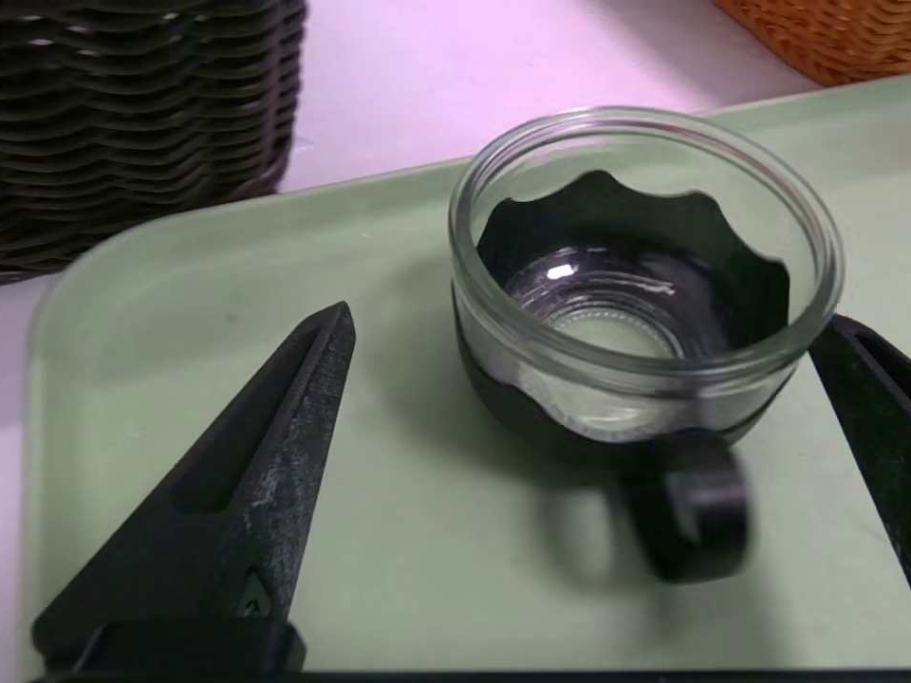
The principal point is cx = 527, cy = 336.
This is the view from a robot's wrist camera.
What are the camera-frame x, y, z coordinates of the handle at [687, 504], in centimetres? The axes are x forward, y right, z down.
(11.9, 3.1, 3.3)
Hey, could you tell me where the cup sits relative to the gripper camera? Give me x, y, z in centimetres, with the axes defined as x forward, y right, z down.
(15.5, 3.0, -2.3)
